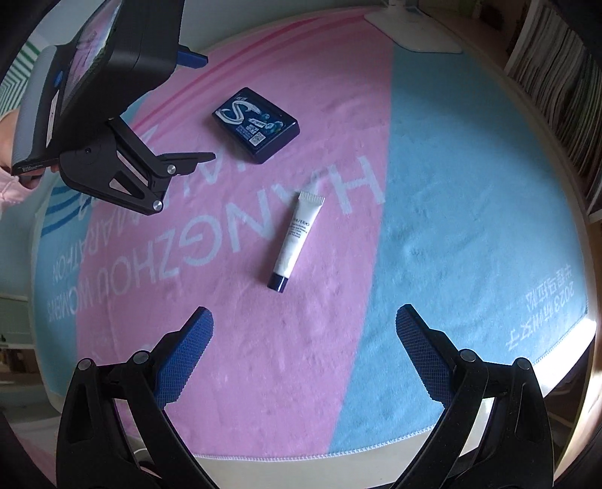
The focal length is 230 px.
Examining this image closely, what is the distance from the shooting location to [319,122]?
19.5cm

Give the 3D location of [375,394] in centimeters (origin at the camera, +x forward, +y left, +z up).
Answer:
(14.2, -5.4, -11.3)

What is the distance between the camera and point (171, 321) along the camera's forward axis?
0.181m

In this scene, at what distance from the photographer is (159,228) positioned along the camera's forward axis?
20.4cm

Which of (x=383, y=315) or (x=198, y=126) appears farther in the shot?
(x=198, y=126)

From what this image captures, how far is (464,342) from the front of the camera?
5.41 inches

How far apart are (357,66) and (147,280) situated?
0.334 meters

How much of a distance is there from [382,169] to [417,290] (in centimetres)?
10.0

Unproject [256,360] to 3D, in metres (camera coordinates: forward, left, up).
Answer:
(0.162, 0.037, -0.091)

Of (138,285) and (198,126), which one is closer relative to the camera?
(138,285)

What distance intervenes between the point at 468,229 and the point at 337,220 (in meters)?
0.112

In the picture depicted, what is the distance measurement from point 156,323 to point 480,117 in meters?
0.407

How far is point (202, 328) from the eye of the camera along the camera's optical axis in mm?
96

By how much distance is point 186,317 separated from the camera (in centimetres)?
17.9

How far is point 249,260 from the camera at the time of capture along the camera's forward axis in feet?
0.589

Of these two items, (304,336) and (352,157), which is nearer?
(304,336)

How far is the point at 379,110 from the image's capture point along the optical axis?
189 mm

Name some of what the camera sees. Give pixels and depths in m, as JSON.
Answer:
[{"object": "gum box", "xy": [256, 124], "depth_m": 0.181}, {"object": "tube", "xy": [295, 238], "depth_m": 0.169}]
